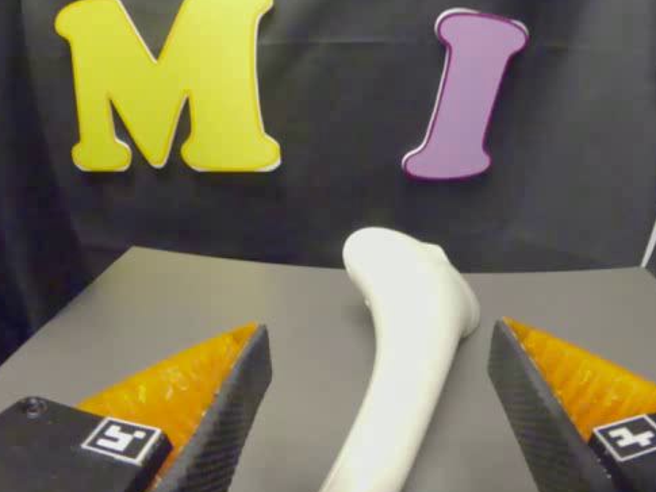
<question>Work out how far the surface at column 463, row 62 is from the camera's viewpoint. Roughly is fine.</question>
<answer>~0.54 m</answer>
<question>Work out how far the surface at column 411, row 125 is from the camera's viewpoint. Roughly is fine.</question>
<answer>~0.59 m</answer>
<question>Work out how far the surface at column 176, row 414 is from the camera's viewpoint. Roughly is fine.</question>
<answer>~0.10 m</answer>
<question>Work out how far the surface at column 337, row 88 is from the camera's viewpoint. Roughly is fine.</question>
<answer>~0.57 m</answer>
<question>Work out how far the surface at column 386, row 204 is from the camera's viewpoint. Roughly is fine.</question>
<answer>~0.66 m</answer>
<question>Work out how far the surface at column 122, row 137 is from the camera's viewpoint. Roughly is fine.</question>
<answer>~0.63 m</answer>
